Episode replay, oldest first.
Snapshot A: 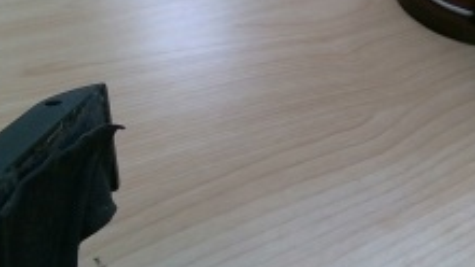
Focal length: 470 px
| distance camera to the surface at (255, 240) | 0.185 m. |
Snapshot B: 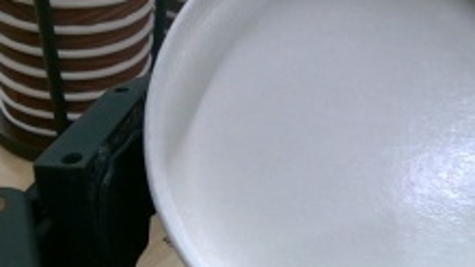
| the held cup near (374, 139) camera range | 0.082 m. |
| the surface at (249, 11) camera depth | 0.084 m. |
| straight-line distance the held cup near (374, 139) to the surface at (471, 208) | 0.020 m. |
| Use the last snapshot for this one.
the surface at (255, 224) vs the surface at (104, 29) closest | The surface at (255, 224). |
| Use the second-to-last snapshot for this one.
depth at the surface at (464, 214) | 0.192 m. |
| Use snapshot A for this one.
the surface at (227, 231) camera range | 0.187 m. |
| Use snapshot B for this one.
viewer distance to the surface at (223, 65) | 0.085 m. |
